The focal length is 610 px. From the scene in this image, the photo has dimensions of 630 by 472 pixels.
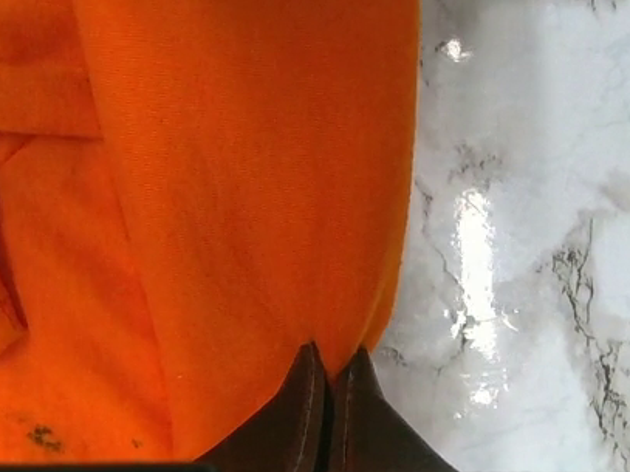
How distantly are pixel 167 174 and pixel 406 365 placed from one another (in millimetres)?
90

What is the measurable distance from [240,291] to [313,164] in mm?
39

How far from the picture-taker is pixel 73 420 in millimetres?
171

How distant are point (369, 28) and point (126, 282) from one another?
91 millimetres

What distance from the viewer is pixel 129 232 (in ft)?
0.528

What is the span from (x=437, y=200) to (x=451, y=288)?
2.7 centimetres

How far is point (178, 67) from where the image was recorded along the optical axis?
0.147 metres

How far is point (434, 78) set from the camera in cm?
17.3

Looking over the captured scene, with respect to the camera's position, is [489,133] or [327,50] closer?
[327,50]

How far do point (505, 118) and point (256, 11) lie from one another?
3.10 inches

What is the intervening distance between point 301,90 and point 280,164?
0.055 feet

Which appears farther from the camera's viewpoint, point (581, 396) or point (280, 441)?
point (581, 396)

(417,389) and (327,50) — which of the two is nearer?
(327,50)

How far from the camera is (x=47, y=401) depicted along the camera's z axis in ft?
0.559

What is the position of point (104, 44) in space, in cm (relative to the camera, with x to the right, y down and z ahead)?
(-4.9, -4.4, 14.8)

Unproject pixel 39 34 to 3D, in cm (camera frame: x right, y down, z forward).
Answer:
(-6.7, -4.9, 15.7)

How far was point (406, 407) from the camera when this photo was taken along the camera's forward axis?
0.186 meters

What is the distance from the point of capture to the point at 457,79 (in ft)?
0.570

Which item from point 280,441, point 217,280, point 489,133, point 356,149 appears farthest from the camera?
point 489,133

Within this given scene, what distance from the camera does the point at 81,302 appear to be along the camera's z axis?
0.167m

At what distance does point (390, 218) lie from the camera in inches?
5.09

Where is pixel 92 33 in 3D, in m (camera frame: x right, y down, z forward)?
(-0.052, -0.047, 0.149)

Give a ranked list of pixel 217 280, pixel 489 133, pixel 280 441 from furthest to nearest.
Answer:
pixel 489 133 > pixel 217 280 > pixel 280 441
